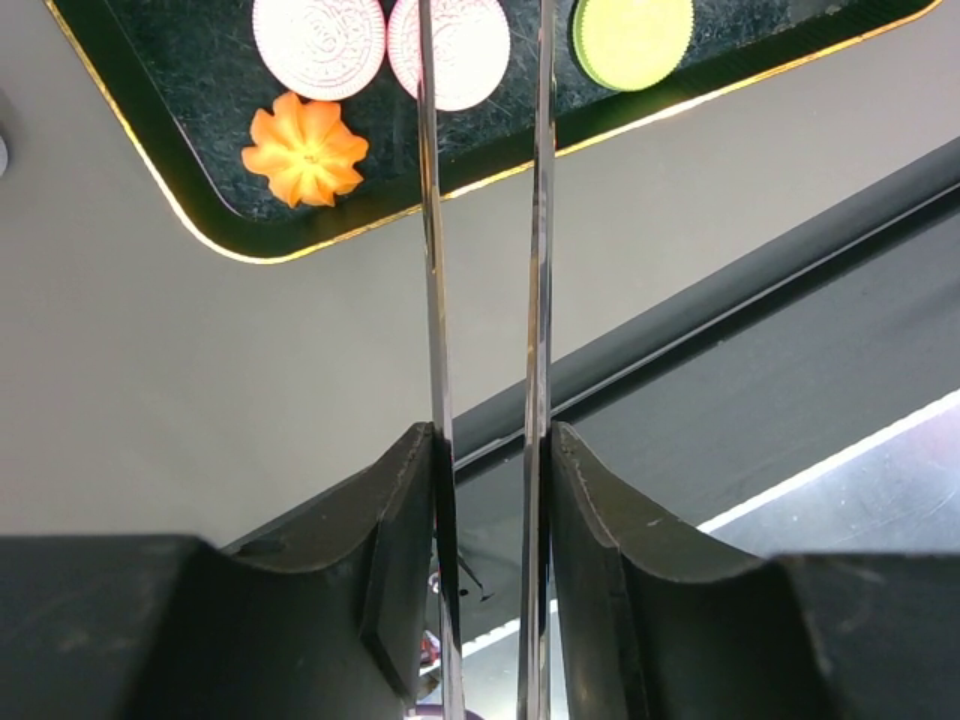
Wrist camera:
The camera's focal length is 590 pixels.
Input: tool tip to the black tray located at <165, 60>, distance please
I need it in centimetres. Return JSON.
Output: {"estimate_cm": 18.0}
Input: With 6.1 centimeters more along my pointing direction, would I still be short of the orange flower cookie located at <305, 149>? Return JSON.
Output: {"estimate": true}
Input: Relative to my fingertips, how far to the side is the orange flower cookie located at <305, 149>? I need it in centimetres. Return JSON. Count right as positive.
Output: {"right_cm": -7.1}
